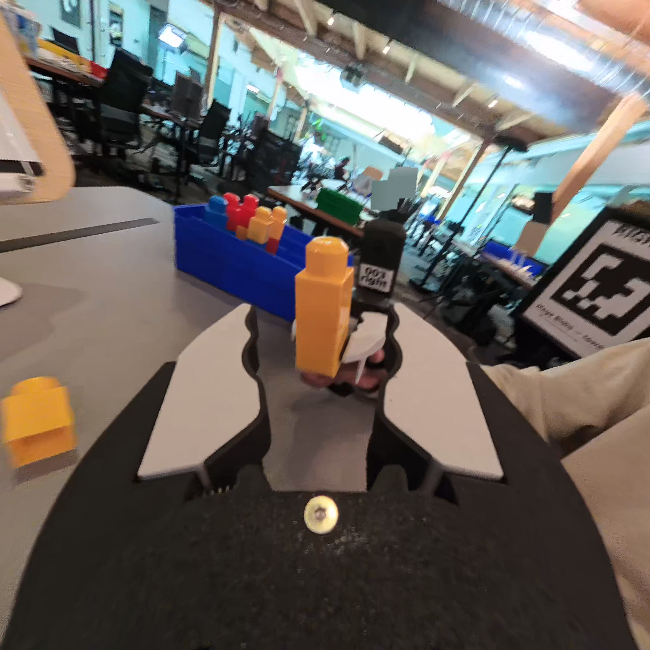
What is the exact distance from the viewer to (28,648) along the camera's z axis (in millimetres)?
39

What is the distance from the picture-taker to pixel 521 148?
3.126m

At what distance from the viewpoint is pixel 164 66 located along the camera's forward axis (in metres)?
4.522

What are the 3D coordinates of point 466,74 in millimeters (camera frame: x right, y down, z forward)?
(1719, -3042, 3309)

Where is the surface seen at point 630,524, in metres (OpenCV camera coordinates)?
(0.342, 0.222, 0.305)

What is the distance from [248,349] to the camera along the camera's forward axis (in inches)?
3.78

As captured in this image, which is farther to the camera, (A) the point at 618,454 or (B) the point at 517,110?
(B) the point at 517,110

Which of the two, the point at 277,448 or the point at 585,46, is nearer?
the point at 277,448

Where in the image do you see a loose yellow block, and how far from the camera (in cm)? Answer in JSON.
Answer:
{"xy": [37, 420], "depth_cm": 18.5}

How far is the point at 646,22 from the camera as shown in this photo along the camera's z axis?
2586mm

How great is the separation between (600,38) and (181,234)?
4.299 m

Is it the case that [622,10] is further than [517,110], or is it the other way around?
[517,110]

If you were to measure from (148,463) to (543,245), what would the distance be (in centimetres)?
565.3

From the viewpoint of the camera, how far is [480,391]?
0.079 metres

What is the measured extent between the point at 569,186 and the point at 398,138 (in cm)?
248.8

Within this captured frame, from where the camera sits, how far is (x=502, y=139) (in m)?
3.243

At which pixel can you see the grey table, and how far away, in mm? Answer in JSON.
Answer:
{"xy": [105, 316], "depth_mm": 325}

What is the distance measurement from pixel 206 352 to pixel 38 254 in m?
0.450

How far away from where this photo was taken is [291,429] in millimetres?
297
